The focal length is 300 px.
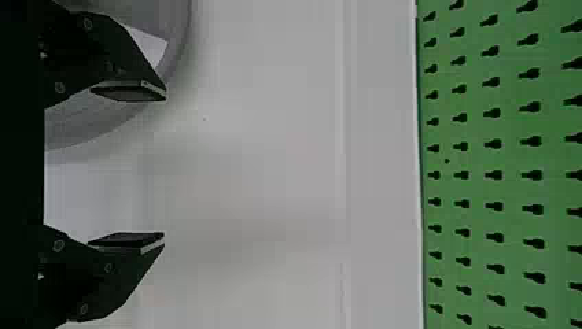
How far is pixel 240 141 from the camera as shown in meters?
0.36

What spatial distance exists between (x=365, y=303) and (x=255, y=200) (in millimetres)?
259

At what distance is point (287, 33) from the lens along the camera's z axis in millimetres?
403

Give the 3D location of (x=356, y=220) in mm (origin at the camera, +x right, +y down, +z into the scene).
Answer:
(99, 82, 462)

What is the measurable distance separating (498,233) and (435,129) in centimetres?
20.3

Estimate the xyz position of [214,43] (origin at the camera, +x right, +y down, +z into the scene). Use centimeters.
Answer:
(-9.1, -14.5, 34.4)

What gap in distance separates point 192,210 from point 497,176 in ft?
1.52

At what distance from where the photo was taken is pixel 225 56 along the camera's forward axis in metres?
0.35

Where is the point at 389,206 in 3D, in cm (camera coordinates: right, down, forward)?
(16.6, 6.7, 50.9)

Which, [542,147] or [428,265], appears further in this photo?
[428,265]

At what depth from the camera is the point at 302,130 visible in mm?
408

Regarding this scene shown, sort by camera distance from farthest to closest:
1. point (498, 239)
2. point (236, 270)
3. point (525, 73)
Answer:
point (498, 239) → point (525, 73) → point (236, 270)

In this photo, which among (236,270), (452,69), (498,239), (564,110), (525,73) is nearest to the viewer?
(236,270)

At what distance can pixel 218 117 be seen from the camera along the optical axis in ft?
1.12

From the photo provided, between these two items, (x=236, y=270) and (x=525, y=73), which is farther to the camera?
(x=525, y=73)

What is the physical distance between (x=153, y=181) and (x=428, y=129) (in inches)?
18.88

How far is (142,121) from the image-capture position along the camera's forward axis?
29.6cm

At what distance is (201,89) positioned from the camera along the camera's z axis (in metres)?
0.33

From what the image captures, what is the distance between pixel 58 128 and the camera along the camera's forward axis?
0.739 feet

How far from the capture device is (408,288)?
53.7 cm

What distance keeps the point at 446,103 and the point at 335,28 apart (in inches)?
9.59

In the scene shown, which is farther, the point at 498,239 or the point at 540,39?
the point at 498,239

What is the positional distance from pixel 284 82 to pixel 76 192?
0.865ft
